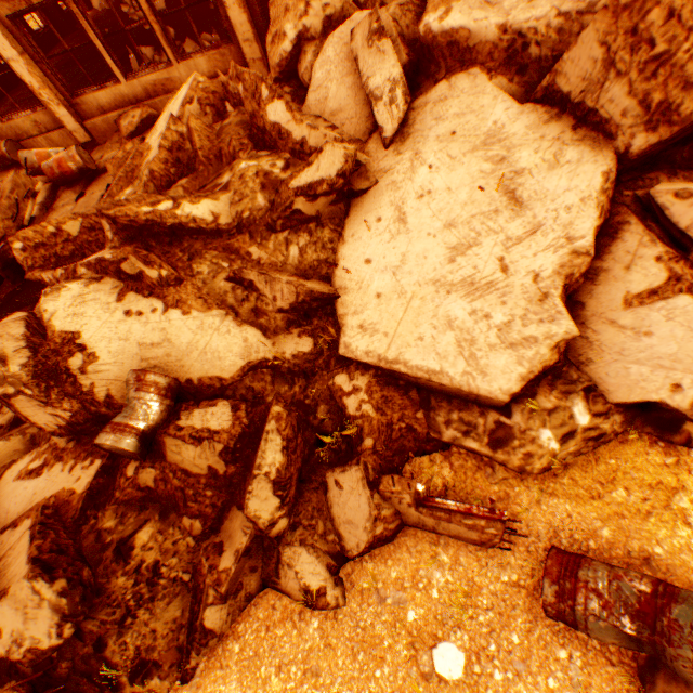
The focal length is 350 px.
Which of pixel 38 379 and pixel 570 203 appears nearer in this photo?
pixel 570 203

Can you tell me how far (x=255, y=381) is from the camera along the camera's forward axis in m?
4.38

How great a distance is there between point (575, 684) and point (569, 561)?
0.94m

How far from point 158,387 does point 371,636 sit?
3.15m

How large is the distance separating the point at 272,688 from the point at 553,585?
8.37 feet

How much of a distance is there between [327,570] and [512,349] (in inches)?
112

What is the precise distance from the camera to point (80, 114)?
28.4 feet

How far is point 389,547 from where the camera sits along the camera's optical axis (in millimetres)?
3566

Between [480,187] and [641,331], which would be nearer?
[641,331]

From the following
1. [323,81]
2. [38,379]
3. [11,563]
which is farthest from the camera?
[323,81]

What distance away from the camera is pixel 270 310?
4.45 m

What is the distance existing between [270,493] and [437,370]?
6.70ft

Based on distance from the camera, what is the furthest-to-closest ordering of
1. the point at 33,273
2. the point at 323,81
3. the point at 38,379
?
the point at 323,81 > the point at 33,273 > the point at 38,379

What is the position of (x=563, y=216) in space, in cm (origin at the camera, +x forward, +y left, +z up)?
(340, -213, 128)

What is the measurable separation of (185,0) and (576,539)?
18686 millimetres

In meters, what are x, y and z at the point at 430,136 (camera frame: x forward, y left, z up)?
(4.36, -1.05, 2.63)

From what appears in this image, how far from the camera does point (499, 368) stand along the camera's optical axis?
3.22 m

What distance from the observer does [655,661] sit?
253 centimetres

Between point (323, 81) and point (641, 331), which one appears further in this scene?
point (323, 81)

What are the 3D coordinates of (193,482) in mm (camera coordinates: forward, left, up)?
(3768, 1666, -1478)

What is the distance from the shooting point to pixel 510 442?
3268 mm

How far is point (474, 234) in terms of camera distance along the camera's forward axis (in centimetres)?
372

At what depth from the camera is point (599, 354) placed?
3361 mm
